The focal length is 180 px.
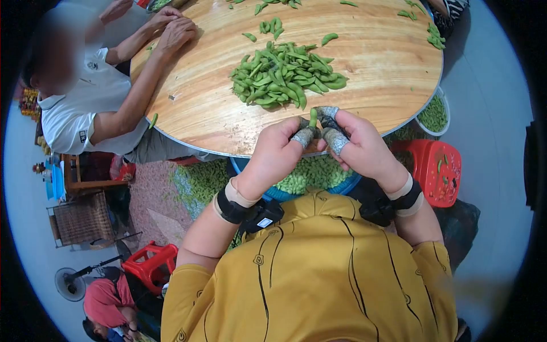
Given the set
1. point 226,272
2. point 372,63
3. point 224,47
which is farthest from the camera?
point 224,47

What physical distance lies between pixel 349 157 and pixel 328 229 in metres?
0.105

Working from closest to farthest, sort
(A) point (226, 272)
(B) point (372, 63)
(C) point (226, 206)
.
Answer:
(A) point (226, 272) → (C) point (226, 206) → (B) point (372, 63)

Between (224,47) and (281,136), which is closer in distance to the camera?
(281,136)

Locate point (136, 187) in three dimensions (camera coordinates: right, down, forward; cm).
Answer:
(-131.9, 20.4, 133.6)

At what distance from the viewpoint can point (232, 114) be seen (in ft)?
1.124

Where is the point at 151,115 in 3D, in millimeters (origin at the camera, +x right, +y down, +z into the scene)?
(-326, -138, 384)

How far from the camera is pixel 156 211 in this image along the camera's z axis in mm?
1279

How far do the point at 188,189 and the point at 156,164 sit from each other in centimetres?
40.8

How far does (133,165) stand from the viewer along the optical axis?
1.296 m

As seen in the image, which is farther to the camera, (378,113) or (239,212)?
(378,113)

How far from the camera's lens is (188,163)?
3.925 ft

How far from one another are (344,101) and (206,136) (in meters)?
0.292

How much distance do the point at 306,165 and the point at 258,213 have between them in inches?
11.36

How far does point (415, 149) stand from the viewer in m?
0.672

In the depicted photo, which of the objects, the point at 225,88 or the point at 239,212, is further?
the point at 225,88

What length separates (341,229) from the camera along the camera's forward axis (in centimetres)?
22.7

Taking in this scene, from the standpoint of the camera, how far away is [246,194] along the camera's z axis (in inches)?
8.94

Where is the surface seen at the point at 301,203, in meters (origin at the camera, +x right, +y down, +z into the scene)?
(0.059, 0.073, 0.340)

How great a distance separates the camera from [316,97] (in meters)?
0.315

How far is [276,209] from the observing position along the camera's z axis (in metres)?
0.259

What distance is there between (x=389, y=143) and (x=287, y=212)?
2.919ft

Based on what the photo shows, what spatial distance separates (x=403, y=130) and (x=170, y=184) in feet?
5.638
